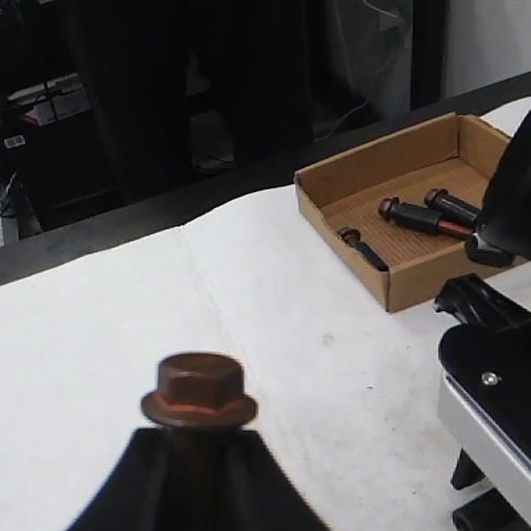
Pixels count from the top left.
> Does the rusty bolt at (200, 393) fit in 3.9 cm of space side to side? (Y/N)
Y
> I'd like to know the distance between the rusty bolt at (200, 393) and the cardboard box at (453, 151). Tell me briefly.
It comes to 53 cm.
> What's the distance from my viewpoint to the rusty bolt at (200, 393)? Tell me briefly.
I'd say 11 cm.
